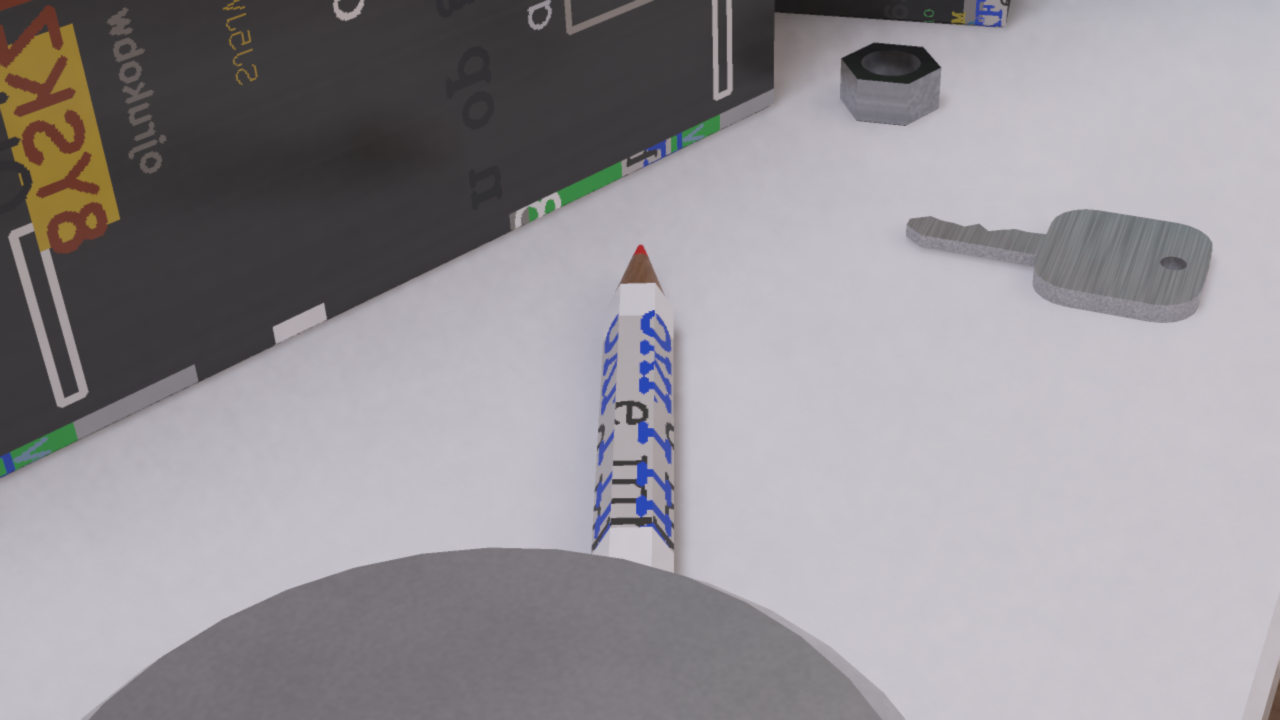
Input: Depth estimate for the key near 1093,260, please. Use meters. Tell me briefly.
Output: Depth: 0.268 meters.
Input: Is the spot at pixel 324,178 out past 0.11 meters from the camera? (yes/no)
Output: Yes.
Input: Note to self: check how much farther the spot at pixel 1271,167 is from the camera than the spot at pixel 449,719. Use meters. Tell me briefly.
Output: Looks like 0.145 meters.
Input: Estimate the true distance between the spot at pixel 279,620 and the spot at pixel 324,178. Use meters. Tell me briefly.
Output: I'd say 0.107 meters.
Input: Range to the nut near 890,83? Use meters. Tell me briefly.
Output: 0.310 meters from the camera.
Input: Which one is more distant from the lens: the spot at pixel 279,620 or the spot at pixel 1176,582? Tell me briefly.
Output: The spot at pixel 1176,582, I'd say.
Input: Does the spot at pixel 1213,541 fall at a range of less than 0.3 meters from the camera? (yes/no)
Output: Yes.
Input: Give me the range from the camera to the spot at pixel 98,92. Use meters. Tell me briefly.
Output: Around 0.225 meters.
